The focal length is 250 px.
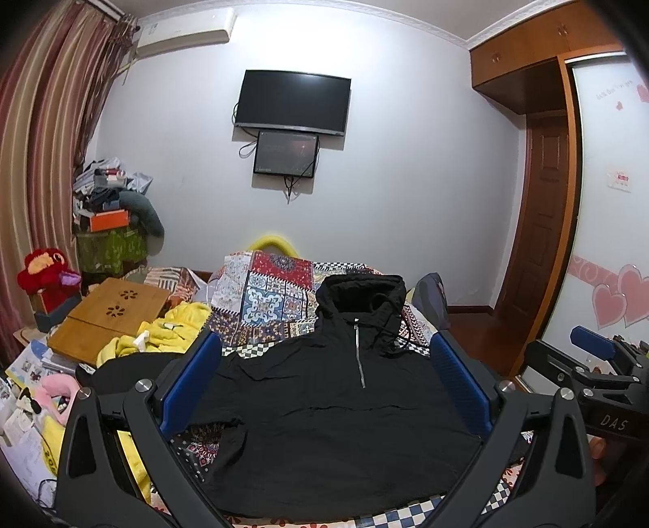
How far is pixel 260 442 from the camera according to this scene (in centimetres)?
28.9

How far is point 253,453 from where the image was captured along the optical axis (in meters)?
0.27

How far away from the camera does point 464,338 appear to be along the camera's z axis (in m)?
1.66

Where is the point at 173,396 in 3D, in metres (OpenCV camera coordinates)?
(-0.052, 0.046, 0.064)

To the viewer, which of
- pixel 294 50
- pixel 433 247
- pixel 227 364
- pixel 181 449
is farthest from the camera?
pixel 433 247

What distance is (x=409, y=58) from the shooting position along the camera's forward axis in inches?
53.51

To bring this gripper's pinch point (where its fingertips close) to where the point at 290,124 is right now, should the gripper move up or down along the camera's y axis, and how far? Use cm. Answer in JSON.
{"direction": "up", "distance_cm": 91.1}

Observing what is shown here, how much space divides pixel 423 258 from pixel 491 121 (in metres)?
1.43

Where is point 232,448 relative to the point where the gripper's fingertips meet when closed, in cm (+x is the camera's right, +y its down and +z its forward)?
(-13.3, 23.2, 13.1)

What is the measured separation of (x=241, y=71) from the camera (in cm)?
129.1

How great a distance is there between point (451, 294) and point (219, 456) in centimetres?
218.4

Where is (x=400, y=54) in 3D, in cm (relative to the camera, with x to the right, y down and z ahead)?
(57.3, -157.4, 134.4)

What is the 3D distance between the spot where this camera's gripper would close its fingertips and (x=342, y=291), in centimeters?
58.6

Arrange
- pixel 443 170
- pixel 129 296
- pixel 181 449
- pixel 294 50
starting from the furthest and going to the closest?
pixel 443 170, pixel 294 50, pixel 129 296, pixel 181 449

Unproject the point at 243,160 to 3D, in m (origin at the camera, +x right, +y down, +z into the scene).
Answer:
(-0.548, -0.675, 1.507)

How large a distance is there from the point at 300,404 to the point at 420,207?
1.68 meters

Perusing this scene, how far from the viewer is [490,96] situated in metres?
1.48

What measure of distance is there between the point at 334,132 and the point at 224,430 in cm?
161.3

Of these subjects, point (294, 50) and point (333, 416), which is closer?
point (333, 416)

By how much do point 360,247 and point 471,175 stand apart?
3.678ft

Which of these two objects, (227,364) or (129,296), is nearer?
(227,364)

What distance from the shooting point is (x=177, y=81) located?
1229mm

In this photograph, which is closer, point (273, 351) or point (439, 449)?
point (439, 449)

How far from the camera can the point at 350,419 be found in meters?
0.35

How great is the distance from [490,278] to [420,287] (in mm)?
917

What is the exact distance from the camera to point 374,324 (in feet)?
1.98

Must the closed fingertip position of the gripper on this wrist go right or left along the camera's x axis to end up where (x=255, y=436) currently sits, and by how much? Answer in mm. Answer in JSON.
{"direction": "left", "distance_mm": 107}
